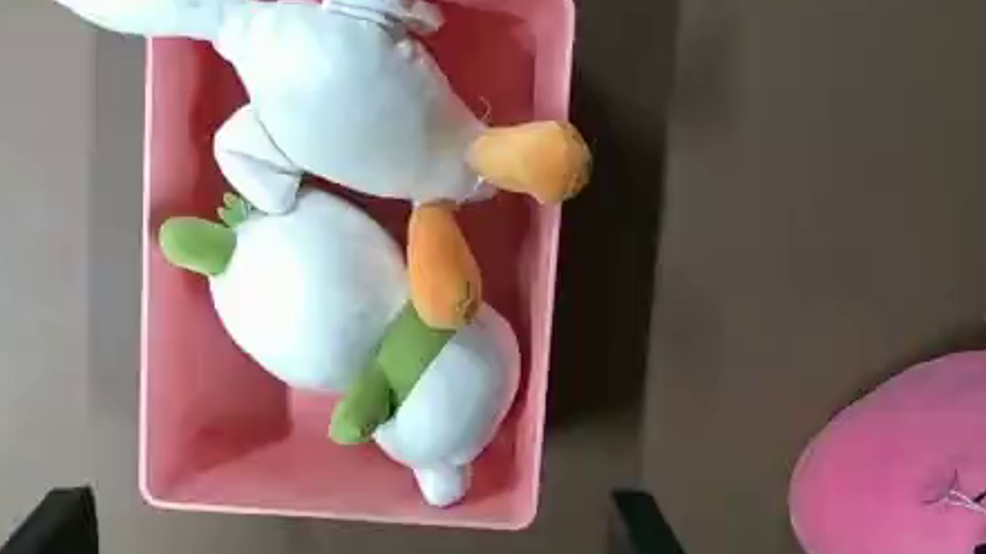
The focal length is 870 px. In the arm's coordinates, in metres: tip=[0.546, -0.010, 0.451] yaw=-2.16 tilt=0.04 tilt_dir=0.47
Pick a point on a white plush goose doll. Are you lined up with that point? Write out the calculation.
White plush goose doll: at (354, 108)
Where the gripper would land: (415, 228)
Gap right in the picture: about -0.033 m
Gap up in the picture: about 0.072 m
Picture right, in the arm's axes = (cos(yaw), sin(yaw)) = (cos(-2.16), sin(-2.16)) = (-0.556, -0.831)
Picture up, in the arm's axes = (-sin(yaw), cos(yaw)) = (0.831, -0.556)
Move = gap right * picture right + gap up * picture up = -0.033 * (-0.556, -0.831) + 0.072 * (0.831, -0.556) = (0.078, -0.013) m
Target = tip + move = (0.546, -0.010) + (0.078, -0.013) = (0.624, -0.023) m
Distance to move = sqrt(0.078^2 + (-0.013)^2) = 0.079 m
Lined up (within 0.02 m)? 0.079 >= 0.02, so no
